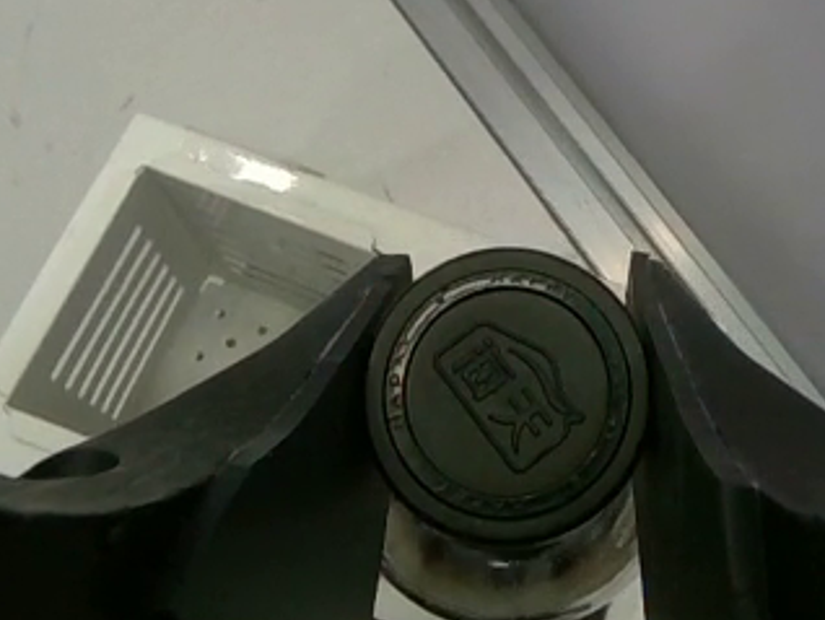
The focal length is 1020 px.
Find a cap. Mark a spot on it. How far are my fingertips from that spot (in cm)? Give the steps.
Where the fingertips would meet: pixel (517, 284), depth ≈ 14.9 cm
Cap: pixel (504, 408), depth ≈ 11.2 cm
Forward = object depth − fingertip depth = 11.2 − 14.9 = -3.7 cm
Right of the fingertips ≈ 0.0 cm
Down from the fingertips ≈ 1.0 cm
Straight-line distance = √(forward² + right² + down²) = √((-3.7)² + 0.0² + 1.0²) = 3.8 cm
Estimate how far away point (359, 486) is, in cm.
11.0
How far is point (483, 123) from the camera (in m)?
0.464
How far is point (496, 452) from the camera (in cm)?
11.0
